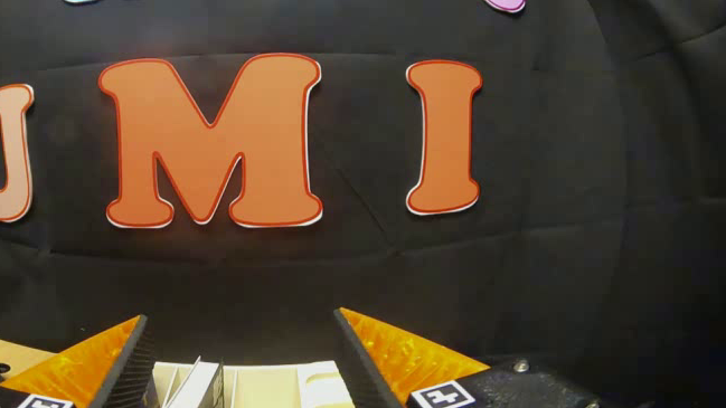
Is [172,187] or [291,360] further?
[291,360]

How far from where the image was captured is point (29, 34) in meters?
0.346

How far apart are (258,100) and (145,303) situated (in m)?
0.450

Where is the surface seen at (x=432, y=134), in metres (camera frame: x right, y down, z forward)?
(0.121, -0.124, 0.585)

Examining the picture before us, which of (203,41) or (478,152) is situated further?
(478,152)

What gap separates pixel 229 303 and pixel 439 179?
42.9 centimetres

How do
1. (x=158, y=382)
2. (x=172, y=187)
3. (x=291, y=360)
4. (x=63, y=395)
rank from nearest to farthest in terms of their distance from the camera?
(x=63, y=395), (x=158, y=382), (x=172, y=187), (x=291, y=360)

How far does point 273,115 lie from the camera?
1.633 feet

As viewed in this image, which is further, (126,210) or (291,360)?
(291,360)

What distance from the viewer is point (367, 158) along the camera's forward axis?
562 mm

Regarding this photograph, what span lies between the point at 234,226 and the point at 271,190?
0.088m

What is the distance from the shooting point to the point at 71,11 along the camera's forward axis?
1.206 ft

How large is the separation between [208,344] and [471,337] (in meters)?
0.558

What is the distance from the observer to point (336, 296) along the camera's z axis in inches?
24.17

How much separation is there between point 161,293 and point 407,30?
66.8 cm

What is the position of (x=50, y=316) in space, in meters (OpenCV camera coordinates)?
(-0.591, 0.302, 0.489)

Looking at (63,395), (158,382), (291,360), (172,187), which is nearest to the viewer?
(63,395)

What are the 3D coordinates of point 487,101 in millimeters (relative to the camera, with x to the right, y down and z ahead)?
(243, -195, 610)

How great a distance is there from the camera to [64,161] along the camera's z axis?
1.387 ft

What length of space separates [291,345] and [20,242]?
0.569 metres

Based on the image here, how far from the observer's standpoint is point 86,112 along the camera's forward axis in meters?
0.418

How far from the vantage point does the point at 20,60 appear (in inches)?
13.85

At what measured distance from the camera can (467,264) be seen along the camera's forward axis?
2.209 ft
